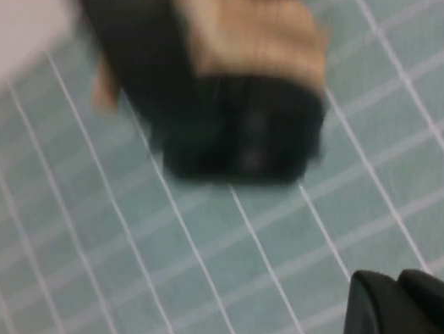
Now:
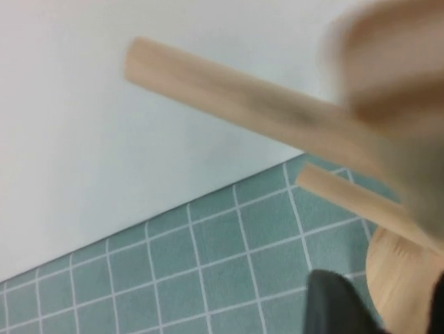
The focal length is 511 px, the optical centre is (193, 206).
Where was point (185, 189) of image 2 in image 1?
[8, 68]
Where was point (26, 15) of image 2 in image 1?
out of view
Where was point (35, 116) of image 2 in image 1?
out of view
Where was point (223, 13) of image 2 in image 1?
out of view
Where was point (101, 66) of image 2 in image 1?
out of view
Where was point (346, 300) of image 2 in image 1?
on the gripper
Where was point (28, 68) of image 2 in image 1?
out of view
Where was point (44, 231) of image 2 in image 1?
out of view
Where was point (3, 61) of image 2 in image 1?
out of view
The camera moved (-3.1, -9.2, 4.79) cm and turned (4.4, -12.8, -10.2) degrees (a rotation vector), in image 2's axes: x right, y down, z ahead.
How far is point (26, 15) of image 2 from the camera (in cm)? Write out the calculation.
Match in image 1: out of view, so can't triangulate
Depth ≈ 24.7 cm
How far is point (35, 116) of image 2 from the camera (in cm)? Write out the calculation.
Match in image 1: out of view, so can't triangulate
Depth ≈ 31.9 cm
